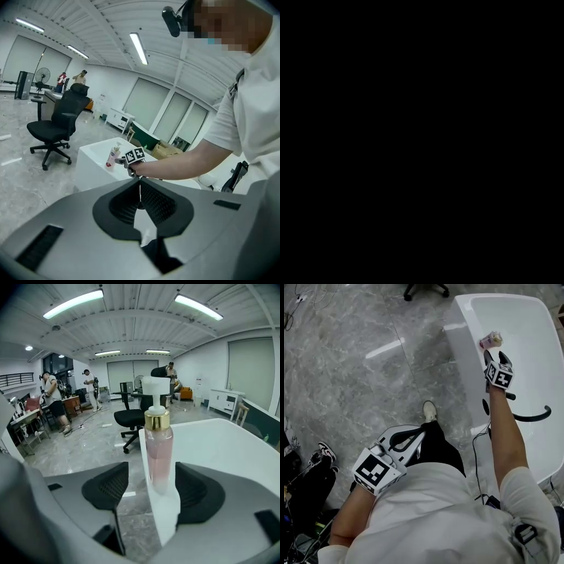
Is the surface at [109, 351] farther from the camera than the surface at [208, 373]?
Yep

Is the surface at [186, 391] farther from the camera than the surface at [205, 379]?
Yep

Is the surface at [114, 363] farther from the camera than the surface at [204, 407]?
Yep

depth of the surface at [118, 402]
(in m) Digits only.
4.44

